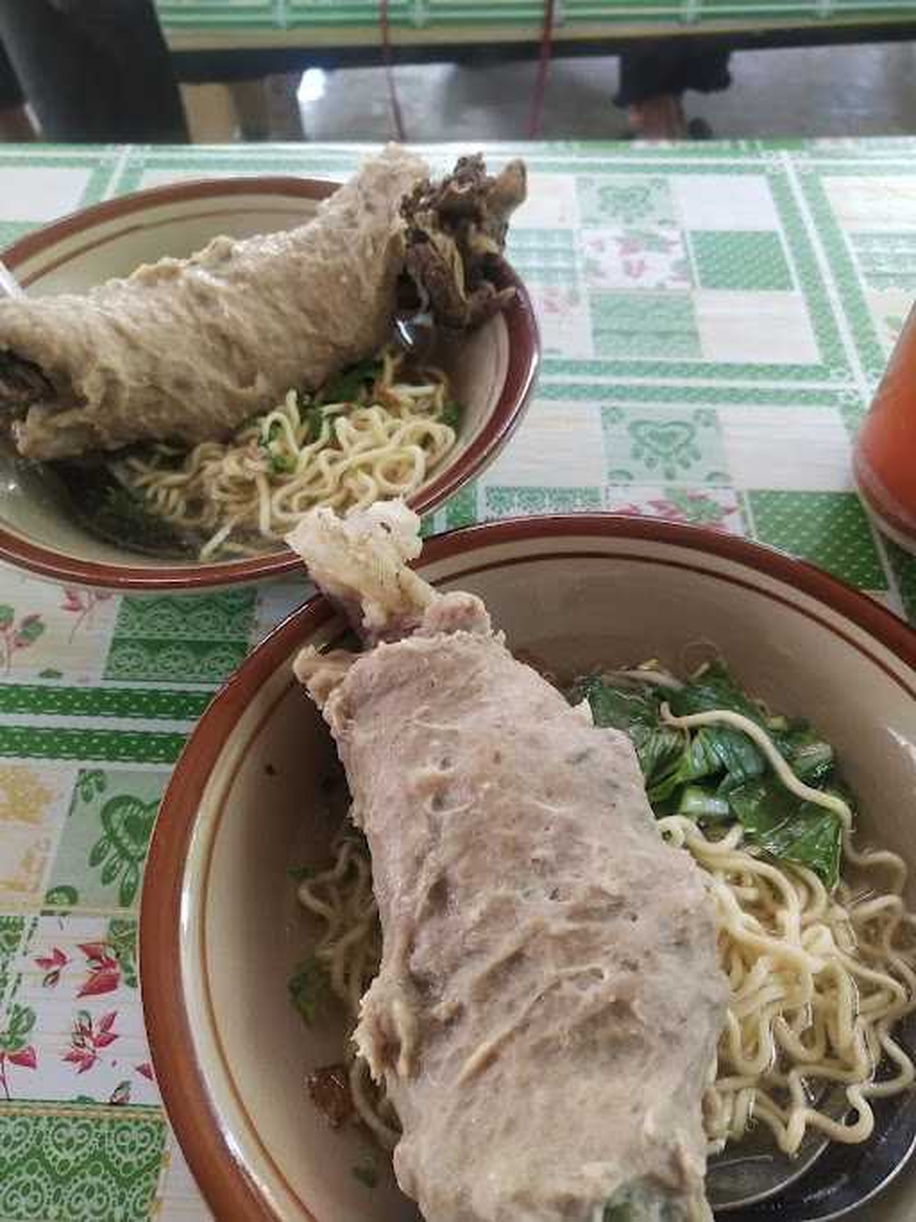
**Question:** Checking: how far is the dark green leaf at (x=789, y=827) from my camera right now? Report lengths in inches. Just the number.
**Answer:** 14.2

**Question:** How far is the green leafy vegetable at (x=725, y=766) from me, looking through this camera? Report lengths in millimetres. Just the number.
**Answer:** 363

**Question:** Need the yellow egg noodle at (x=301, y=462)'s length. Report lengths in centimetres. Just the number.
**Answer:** 9.3

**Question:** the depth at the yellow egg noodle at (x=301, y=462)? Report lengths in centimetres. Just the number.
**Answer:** 44.5

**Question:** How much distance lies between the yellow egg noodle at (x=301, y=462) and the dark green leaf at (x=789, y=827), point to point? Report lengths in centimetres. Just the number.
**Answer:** 18.1

